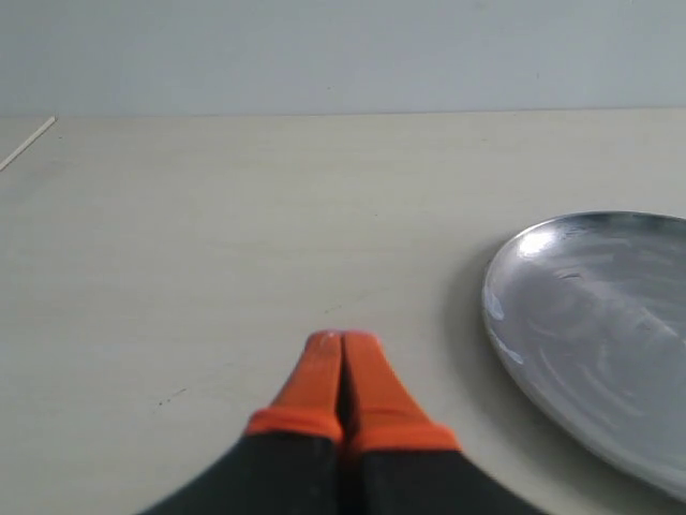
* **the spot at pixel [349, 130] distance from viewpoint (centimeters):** 63
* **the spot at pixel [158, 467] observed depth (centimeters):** 29
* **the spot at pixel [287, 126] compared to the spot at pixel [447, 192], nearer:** spot at pixel [447, 192]
